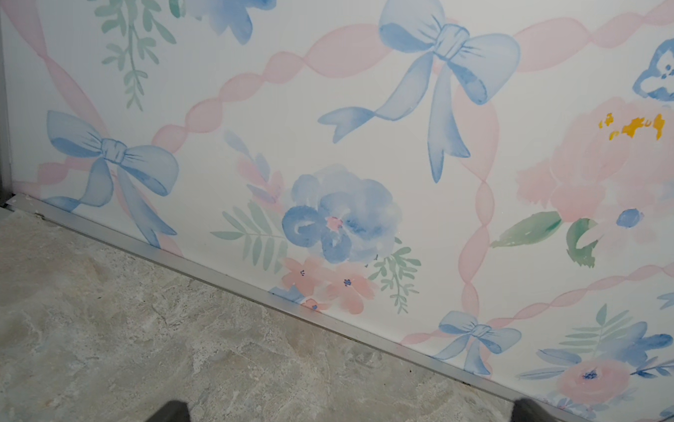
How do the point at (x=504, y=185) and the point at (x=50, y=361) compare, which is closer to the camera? point at (x=50, y=361)
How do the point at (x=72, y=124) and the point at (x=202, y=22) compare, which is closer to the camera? point at (x=202, y=22)
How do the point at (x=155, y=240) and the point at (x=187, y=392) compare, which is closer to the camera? point at (x=187, y=392)
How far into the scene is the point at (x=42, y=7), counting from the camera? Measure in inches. 13.2
